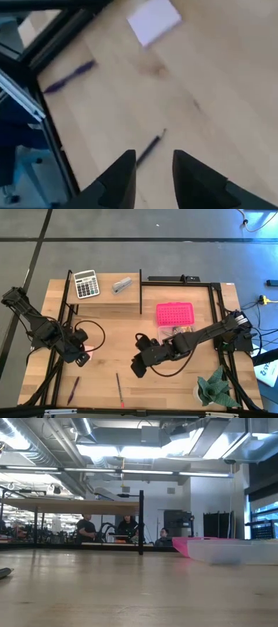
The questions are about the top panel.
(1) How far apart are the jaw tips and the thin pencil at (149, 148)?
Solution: 9.2 in
